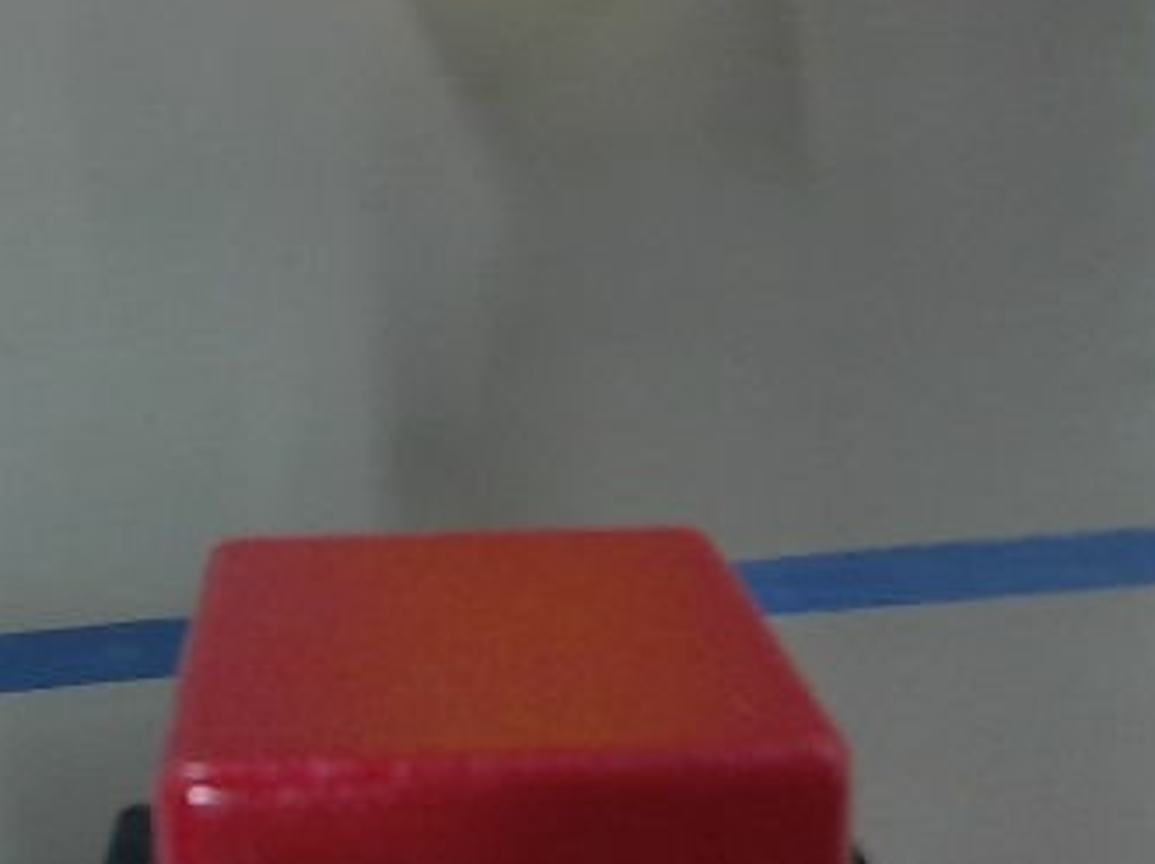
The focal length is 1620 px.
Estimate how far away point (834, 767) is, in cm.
11.7
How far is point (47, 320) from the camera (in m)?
0.273
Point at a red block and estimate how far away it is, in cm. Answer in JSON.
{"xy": [509, 862], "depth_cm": 11.7}
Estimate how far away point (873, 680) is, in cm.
27.5
